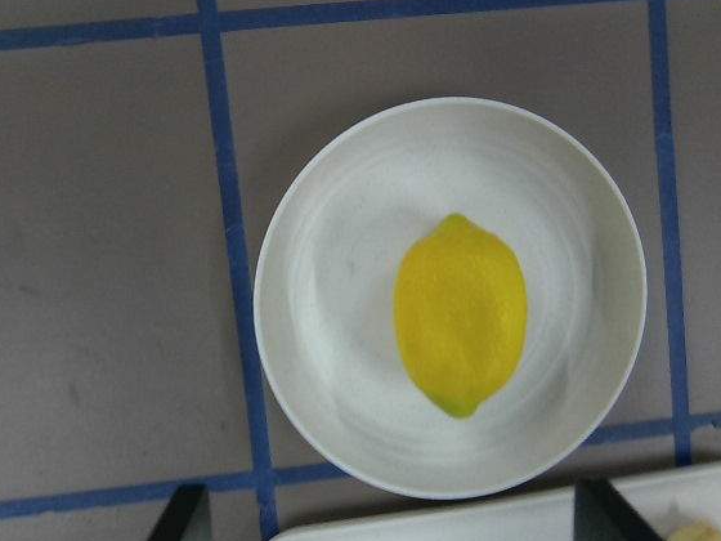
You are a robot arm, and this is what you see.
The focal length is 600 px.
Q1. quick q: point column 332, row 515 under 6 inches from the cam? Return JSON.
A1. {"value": false}

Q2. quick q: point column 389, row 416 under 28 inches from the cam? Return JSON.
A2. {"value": true}

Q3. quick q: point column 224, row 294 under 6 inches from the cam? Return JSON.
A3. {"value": false}

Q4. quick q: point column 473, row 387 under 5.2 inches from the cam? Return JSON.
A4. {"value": false}

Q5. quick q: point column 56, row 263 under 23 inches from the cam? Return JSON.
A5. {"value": true}

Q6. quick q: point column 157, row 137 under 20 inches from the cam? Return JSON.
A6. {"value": true}

